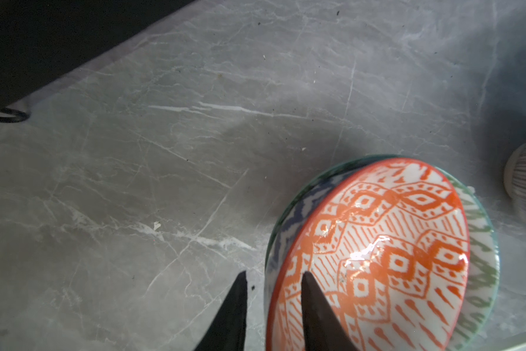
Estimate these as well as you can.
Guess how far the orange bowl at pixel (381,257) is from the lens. 13.1 centimeters
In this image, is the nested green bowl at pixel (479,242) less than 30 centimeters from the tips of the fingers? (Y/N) Y
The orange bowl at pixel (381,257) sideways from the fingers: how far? 7.2 centimeters to the right
